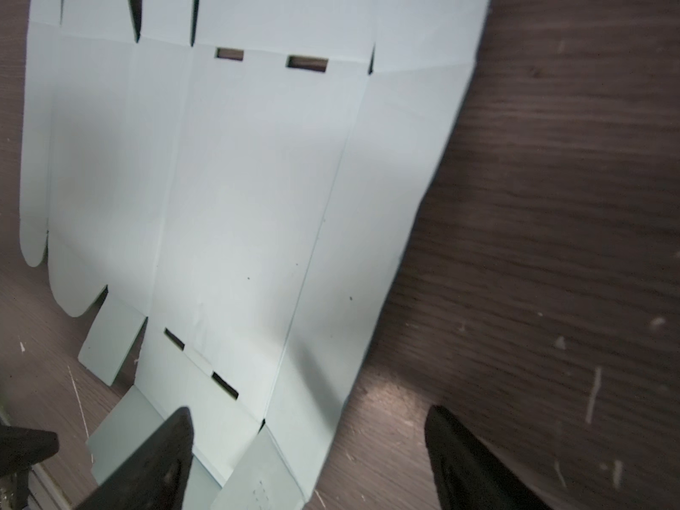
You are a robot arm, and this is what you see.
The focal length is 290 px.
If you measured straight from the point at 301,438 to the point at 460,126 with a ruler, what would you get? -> 13.4 cm
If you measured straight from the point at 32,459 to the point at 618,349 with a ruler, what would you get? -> 28.4 cm
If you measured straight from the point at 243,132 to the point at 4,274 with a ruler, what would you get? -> 33.5 cm
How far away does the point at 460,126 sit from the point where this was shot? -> 9.8 cm
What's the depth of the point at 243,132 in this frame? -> 12.8 cm
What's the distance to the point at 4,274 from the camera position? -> 25.8 cm
